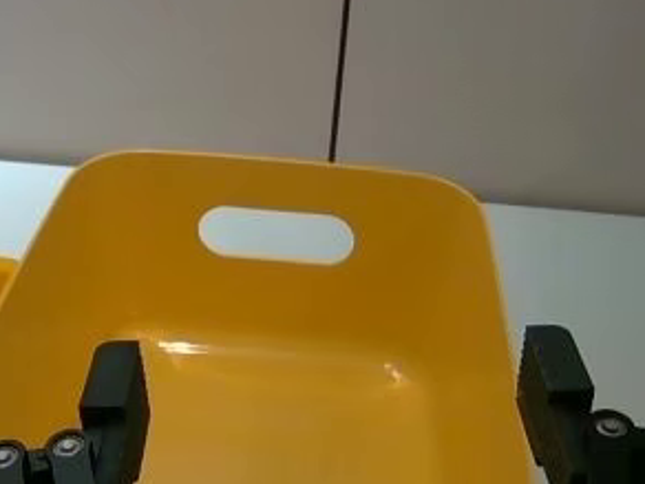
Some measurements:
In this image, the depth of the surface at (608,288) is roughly 53.1 cm.
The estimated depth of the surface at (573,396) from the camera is 16.9 cm.
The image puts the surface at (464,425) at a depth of 38.1 cm.
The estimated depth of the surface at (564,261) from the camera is 54.8 cm.
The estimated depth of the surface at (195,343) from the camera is 47.9 cm.
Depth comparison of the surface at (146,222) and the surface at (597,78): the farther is the surface at (597,78).
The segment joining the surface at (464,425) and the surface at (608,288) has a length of 19.4 cm.
